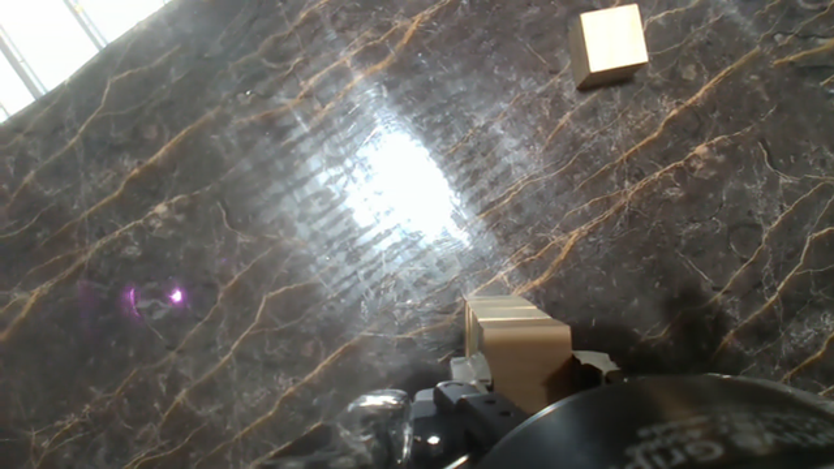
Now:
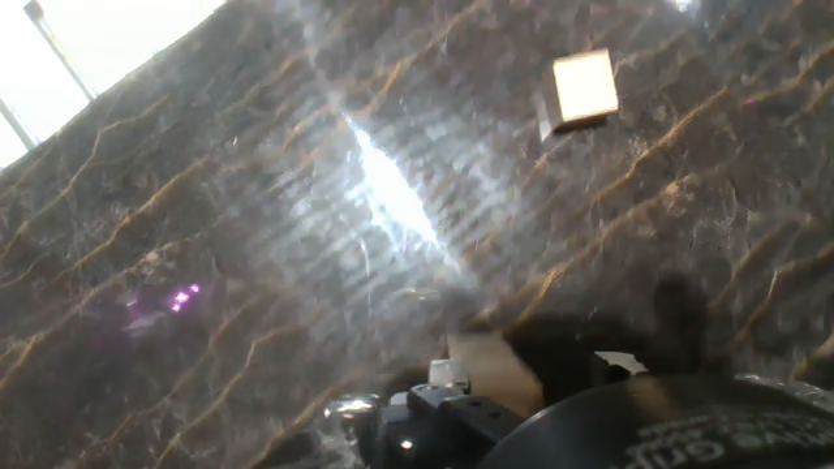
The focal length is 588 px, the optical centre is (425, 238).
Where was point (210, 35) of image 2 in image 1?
out of view
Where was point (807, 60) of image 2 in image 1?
out of view
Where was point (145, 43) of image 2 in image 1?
out of view
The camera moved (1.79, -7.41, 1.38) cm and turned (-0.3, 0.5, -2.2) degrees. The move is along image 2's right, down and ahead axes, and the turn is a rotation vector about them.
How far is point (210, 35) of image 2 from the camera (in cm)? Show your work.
Match in image 1: out of view, so can't triangulate
Depth by eye ≈ 31.6 cm
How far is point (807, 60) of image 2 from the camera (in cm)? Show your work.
Match in image 1: out of view, so can't triangulate
Depth by eye ≈ 31.6 cm
